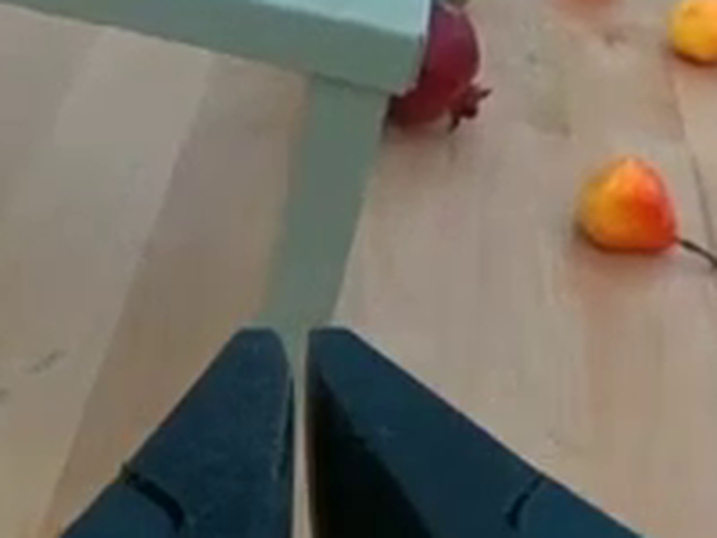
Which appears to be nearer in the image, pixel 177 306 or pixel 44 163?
pixel 177 306

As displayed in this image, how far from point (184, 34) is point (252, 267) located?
6.88 inches

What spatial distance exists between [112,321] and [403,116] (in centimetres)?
15.1

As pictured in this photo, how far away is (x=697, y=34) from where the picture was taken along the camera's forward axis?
20.05 inches

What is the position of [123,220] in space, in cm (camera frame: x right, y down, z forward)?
(-7.6, -1.6, 36.8)

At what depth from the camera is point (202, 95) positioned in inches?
16.80

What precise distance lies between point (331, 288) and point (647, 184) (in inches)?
7.80

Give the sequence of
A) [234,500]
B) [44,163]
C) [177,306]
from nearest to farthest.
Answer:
[234,500]
[177,306]
[44,163]

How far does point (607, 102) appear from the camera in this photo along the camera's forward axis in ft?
1.579

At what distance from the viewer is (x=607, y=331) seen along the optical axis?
38.1 centimetres

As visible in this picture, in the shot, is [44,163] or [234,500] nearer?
[234,500]

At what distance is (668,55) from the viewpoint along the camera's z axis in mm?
518

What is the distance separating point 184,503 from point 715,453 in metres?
0.304

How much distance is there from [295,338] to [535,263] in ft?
0.553

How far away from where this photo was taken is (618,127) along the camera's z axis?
1.540 ft

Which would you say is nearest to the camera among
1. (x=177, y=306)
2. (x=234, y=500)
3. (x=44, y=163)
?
(x=234, y=500)

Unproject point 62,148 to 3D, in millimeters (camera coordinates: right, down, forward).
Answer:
(-102, -41, 387)

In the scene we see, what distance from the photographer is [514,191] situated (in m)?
0.425

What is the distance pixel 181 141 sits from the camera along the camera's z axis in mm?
404

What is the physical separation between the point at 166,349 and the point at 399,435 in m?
0.257

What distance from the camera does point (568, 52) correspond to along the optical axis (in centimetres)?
50.4

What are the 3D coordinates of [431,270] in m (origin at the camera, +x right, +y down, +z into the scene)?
(0.022, 0.000, 0.385)
